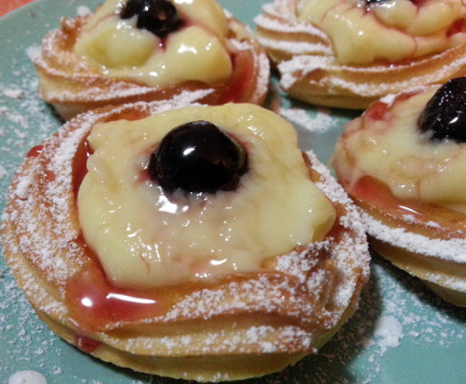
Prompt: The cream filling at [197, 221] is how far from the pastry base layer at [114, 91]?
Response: 69 mm

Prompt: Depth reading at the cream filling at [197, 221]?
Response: 161 mm

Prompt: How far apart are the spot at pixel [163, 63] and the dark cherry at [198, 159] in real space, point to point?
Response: 66 mm

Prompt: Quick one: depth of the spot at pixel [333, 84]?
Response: 231 mm

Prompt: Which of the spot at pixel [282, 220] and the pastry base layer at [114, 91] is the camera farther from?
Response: the pastry base layer at [114, 91]

